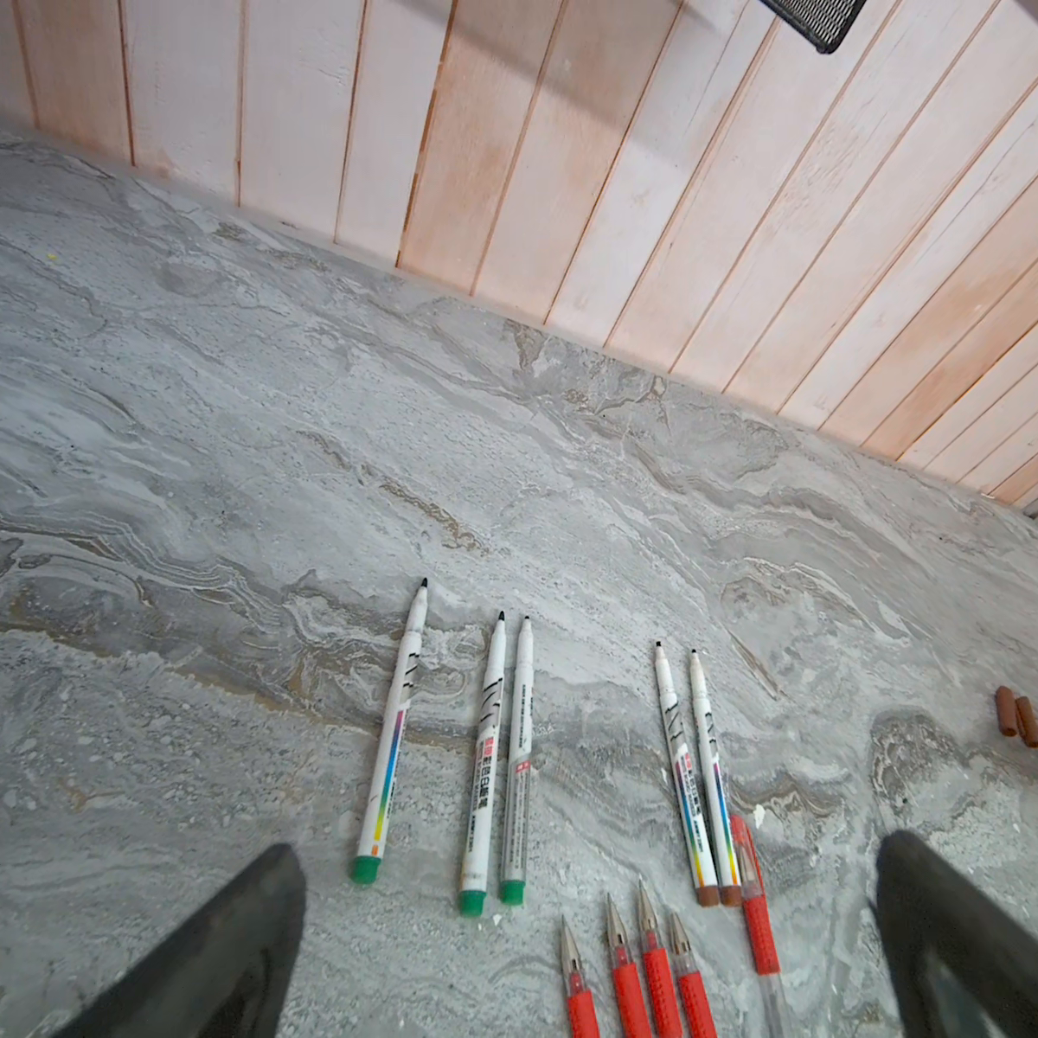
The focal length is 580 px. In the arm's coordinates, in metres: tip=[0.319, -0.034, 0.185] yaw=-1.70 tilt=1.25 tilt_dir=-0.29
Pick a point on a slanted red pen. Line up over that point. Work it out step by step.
Slanted red pen: pixel (660, 982)
Spot straight below the gripper: (392, 992)
Offset right in the picture: about 0.109 m
Offset up in the picture: about 0.007 m
Picture right, in the arm's axes = (cos(yaw), sin(yaw)) = (cos(-1.70), sin(-1.70)) = (-0.129, -0.992)
Picture up, in the arm's axes = (-sin(yaw), cos(yaw)) = (0.992, -0.129)
Move = offset right * picture right + offset up * picture up = 0.109 * (-0.129, -0.992) + 0.007 * (0.992, -0.129) = (-0.007, -0.109) m
Goal = tip + move = (0.319, -0.034) + (-0.007, -0.109) = (0.312, -0.143) m
Distance to move = sqrt((-0.007)^2 + (-0.109)^2) = 0.109 m
Lined up before moving (within 0.02 m)? 0.109 >= 0.02, so no
